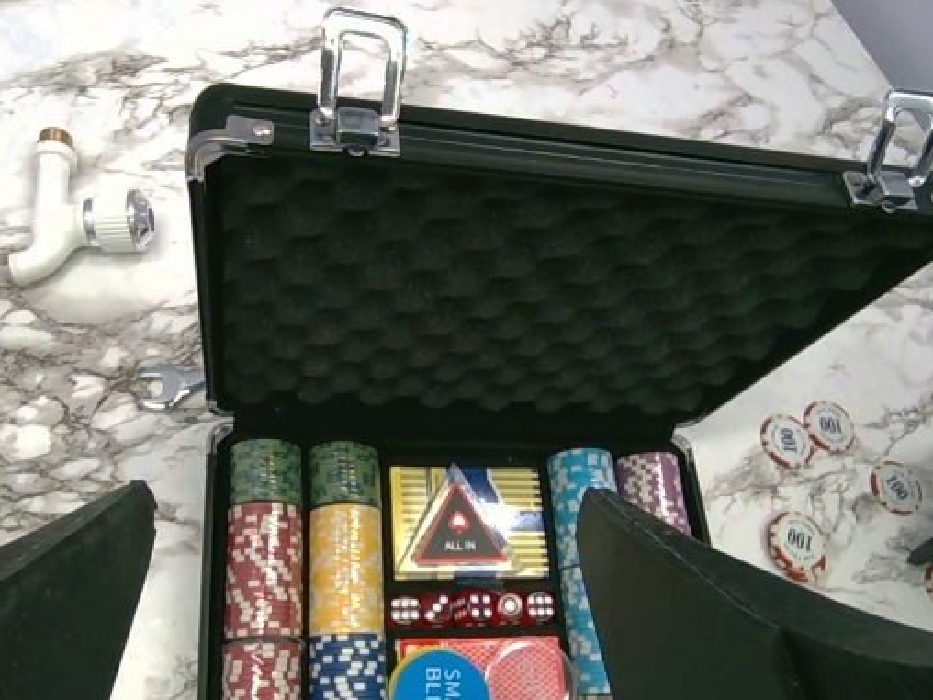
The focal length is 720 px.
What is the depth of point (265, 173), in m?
0.24
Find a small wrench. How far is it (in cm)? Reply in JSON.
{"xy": [179, 381], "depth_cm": 43.9}
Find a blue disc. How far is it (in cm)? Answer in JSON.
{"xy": [439, 693], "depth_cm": 36.5}
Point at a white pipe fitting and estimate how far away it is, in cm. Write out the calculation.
Location: (114, 223)
Edge pixels: (35, 205), (153, 233)
Size in the image = sqrt((153 - 35)^2 + (233 - 205)^2) = 121 px
True size ≈ 7.4 cm
Depth = focal length * true size / size in the image = 720 * 7.4 / 121 = 44.0 cm
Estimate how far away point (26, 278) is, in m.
0.43
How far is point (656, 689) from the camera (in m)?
0.11
